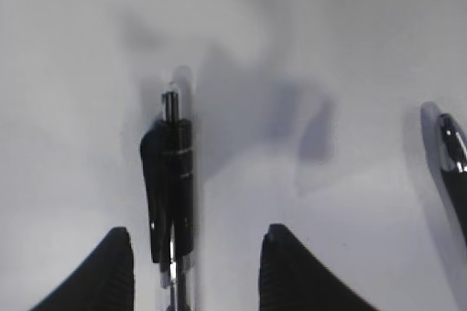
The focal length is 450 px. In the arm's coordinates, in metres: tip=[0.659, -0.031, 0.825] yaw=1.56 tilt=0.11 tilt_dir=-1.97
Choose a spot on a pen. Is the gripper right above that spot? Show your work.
Pen: at (175, 218)
Spot straight below the gripper: (199, 198)
Error right in the image ≈ -0.007 m
Error up in the image ≈ -0.004 m
Image right, in the arm's axes = (cos(yaw), sin(yaw)) = (cos(1.56), sin(1.56)) = (0.011, 1.000)
Image up, in the arm's axes = (-sin(yaw), cos(yaw)) = (-1.000, 0.011)
Move = error right × image right + error up × image up = -0.007 × (0.011, 1.000) + (-0.004) × (-1.000, 0.011) = (0.004, -0.007) m
Goal = tip + move = (0.659, -0.031) + (0.004, -0.007) = (0.663, -0.038) m
Distance to move = √(0.004² + (-0.007)²) = 0.008 m
Lined up (within 0.02 m)? 0.008 < 0.02, so yes
